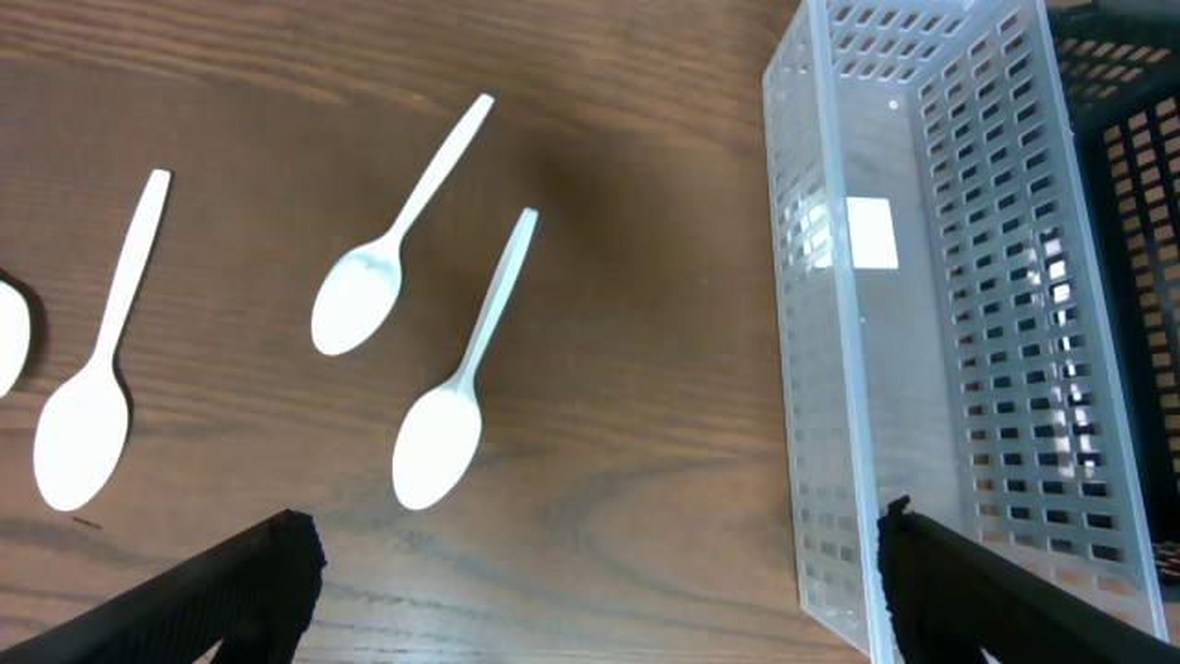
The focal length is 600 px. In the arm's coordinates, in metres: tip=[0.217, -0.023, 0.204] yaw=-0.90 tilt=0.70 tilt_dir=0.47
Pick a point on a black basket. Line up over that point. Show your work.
Black basket: pixel (1116, 47)
Going straight down, the gripper lands at: (522, 495)
Error right in the picture ≈ 0.330 m
Error up in the picture ≈ 0.254 m
Picture right, in the arm's axes = (cos(yaw), sin(yaw)) = (cos(-0.90), sin(-0.90)) = (0.622, -0.783)
Picture up, in the arm's axes = (-sin(yaw), cos(yaw)) = (0.783, 0.622)
Move = error right × picture right + error up × picture up = 0.330 × (0.622, -0.783) + 0.254 × (0.783, 0.622) = (0.404, -0.100) m
Goal = tip + move = (0.217, -0.023) + (0.404, -0.100) = (0.621, -0.123) m
Distance to move = √(0.404² + (-0.100)²) = 0.416 m
Lined up before moving (within 0.02 m)? 0.416 ≥ 0.02, so no
